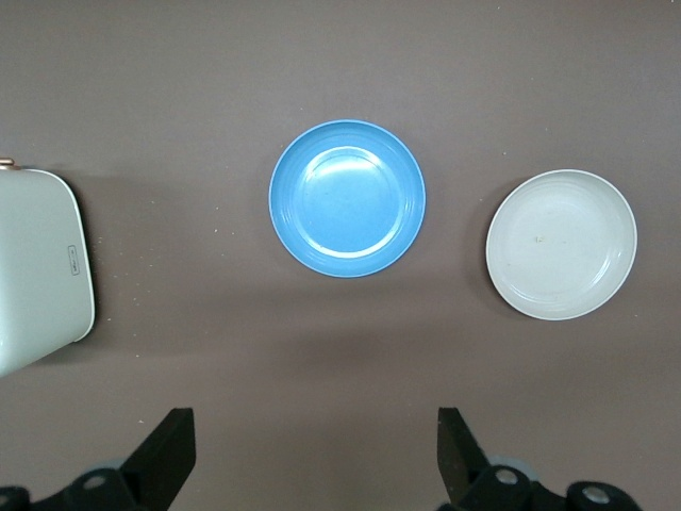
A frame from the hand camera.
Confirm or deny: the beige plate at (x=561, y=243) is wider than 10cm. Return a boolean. true
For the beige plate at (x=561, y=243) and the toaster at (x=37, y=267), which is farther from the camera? the beige plate
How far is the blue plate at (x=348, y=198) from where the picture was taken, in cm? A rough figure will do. 54cm
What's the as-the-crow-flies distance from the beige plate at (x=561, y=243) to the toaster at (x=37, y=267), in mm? 642mm
